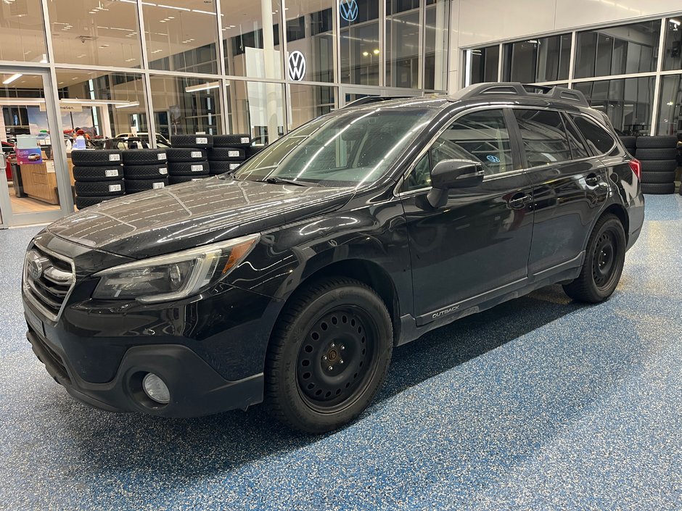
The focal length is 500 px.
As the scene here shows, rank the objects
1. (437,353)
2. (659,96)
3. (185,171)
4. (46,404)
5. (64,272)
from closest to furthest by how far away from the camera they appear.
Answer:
(64,272), (46,404), (437,353), (185,171), (659,96)

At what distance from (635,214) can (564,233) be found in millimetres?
1125

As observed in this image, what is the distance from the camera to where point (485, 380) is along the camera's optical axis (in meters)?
2.71

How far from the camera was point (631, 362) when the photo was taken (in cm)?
288

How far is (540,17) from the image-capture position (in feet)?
39.9

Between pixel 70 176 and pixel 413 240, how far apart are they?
8.42m

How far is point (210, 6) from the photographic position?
10.1 metres

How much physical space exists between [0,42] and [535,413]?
30.1ft

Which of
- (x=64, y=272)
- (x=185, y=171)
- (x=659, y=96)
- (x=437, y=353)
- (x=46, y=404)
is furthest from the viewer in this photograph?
(x=659, y=96)

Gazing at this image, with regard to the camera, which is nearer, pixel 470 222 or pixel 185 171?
pixel 470 222

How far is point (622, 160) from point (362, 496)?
3.22m

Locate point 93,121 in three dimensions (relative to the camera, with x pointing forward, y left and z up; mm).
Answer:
(9203, 4561, 2471)

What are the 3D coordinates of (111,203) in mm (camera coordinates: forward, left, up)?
(2590, 1190, 271)

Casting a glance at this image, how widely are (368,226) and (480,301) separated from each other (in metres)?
0.97

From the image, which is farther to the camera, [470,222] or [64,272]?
[470,222]

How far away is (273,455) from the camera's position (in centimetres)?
210

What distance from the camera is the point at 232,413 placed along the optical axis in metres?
2.42

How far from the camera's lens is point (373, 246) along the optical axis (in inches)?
87.9

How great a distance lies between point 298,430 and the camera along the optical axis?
2.15 m

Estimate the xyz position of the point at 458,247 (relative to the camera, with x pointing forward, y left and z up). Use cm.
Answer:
(259, -61, 4)

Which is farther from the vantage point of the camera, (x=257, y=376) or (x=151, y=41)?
(x=151, y=41)

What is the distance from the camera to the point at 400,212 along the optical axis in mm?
2344

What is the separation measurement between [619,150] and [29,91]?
858 cm
